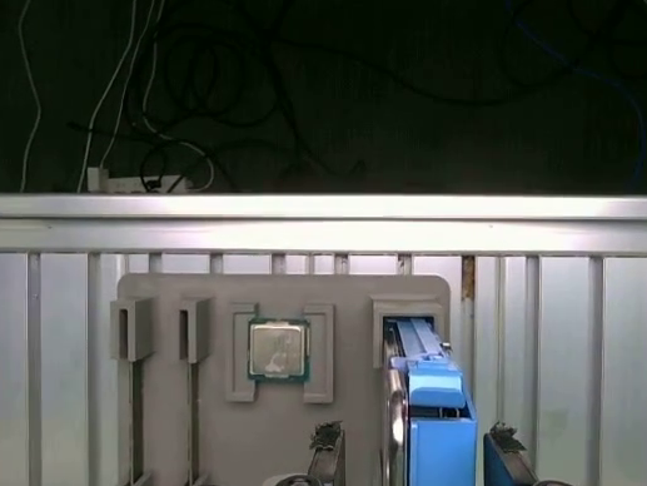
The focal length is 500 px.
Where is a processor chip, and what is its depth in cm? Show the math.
Pixel: (278, 342)
Opposite edges: (249, 349), (308, 351)
Size in the image = sqrt((308 - 249)^2 + (351 - 349)^2) = 59 px
Actual size ≈ 3.5 cm
Distance from the camera = focal length * actual size / size in the image = 500 * 3.5 / 59 = 29.7 cm
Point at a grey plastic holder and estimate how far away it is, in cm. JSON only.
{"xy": [200, 421], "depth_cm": 30.9}
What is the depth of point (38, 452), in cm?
32.0
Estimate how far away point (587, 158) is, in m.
1.144
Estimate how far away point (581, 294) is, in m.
0.311
